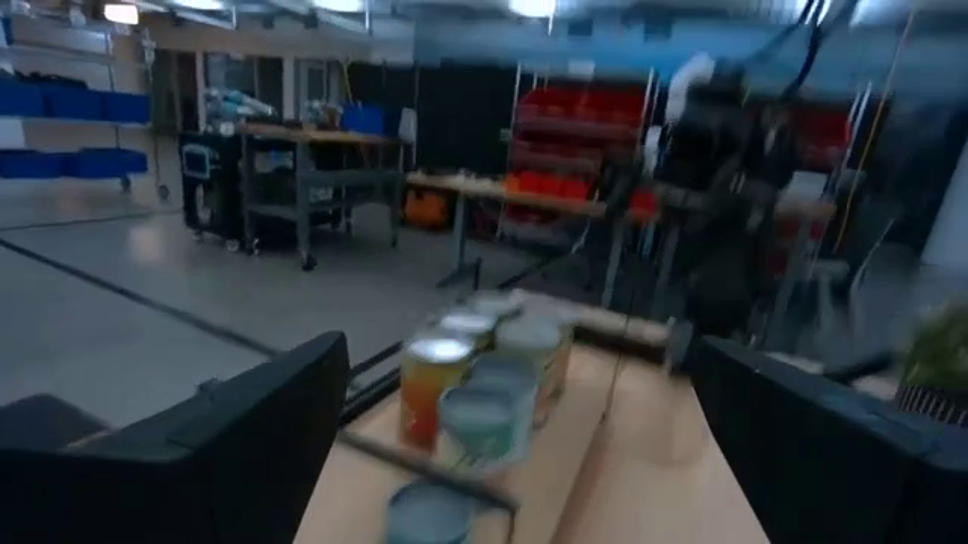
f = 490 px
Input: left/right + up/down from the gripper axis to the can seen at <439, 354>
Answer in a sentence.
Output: The gripper should go 54 millimeters to the left and 158 millimeters down.
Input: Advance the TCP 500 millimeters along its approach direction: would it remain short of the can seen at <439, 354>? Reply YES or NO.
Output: NO
